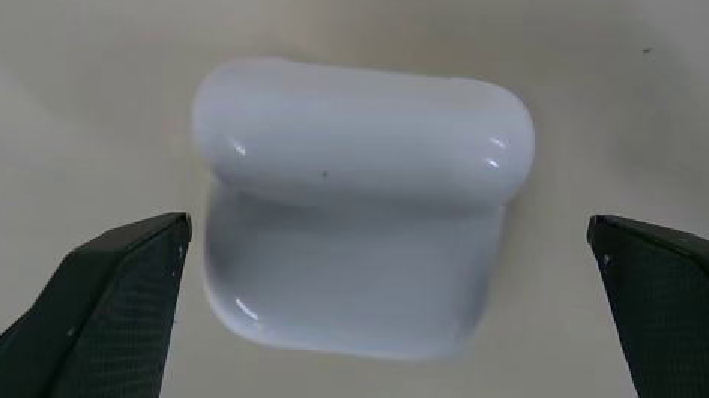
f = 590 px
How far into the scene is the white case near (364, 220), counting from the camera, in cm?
9.9 centimeters from the camera.
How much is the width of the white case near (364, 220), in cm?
It measures about 4.9 centimeters.
